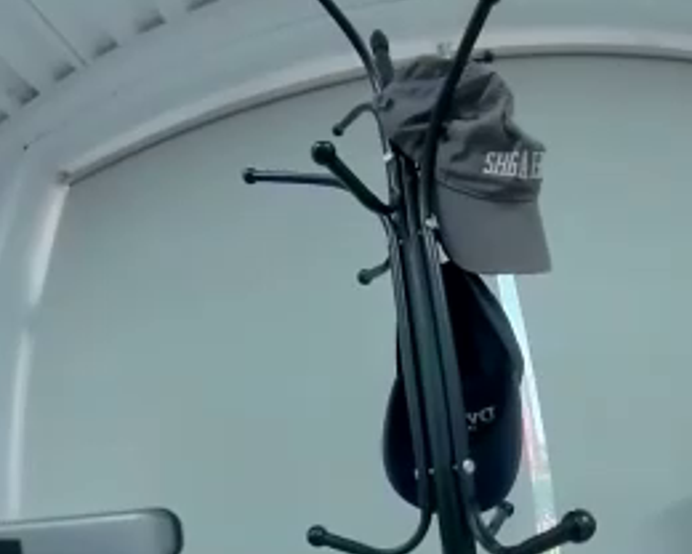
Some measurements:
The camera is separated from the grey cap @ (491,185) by 15.5 inches.
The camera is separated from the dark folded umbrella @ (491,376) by 15.2 inches.
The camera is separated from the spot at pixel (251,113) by 66.4 inches.
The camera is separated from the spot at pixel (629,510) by 26.0 inches.
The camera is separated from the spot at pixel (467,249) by 15.8 inches.
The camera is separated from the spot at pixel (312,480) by 35.8 inches.
